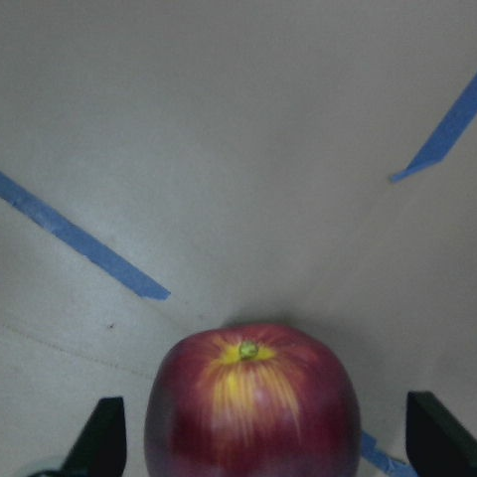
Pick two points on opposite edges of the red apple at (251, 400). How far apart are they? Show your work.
Real size ≈ 7.2 cm
Edge pixels: (150, 400), (356, 400)
Size in pixels = 356 - 150 = 206 px
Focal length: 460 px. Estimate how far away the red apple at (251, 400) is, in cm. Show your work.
Depth = focal length × real size / size in pixels = 460 × 7.2 / 206 = 16.1 cm
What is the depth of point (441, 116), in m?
0.190
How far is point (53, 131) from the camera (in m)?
0.211
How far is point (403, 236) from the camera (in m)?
0.194
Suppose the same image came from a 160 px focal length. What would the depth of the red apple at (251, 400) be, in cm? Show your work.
Depth = focal length × real size / size in pixels = 160 × 7.2 / 206 = 5.6 cm
